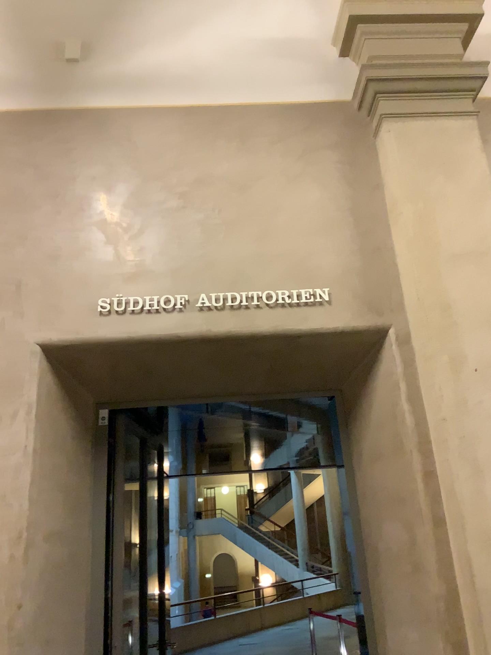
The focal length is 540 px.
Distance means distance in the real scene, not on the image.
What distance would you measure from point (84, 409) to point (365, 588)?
1.83m

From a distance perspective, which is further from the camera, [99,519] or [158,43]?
[158,43]

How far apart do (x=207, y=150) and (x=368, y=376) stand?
5.27 feet

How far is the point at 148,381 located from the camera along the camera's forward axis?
308 centimetres

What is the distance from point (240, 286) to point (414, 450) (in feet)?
3.91

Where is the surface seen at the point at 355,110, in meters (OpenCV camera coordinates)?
(0.68, -1.29, 3.33)

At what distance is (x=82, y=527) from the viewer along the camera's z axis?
114 inches

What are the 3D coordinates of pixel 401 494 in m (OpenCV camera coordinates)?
(0.77, 0.84, 2.66)

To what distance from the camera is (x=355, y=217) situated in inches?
121

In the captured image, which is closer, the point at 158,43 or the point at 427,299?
the point at 427,299

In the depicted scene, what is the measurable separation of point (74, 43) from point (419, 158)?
2.28m

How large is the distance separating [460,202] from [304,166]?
893mm

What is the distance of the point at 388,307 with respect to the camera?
2.89 metres

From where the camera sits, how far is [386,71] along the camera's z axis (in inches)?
125

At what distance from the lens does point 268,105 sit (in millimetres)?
3361

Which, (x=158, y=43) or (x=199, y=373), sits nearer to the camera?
(x=199, y=373)

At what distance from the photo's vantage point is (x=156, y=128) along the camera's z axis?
3.27 metres

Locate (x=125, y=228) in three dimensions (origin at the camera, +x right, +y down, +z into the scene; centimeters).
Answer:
(-66, -51, 300)

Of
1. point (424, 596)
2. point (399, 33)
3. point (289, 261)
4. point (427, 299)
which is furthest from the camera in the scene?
point (399, 33)

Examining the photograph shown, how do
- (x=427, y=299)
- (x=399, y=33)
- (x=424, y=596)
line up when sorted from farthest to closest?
(x=399, y=33), (x=427, y=299), (x=424, y=596)

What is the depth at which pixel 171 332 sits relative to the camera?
2.77 metres

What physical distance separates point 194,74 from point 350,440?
245 centimetres

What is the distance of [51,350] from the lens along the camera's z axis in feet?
9.06
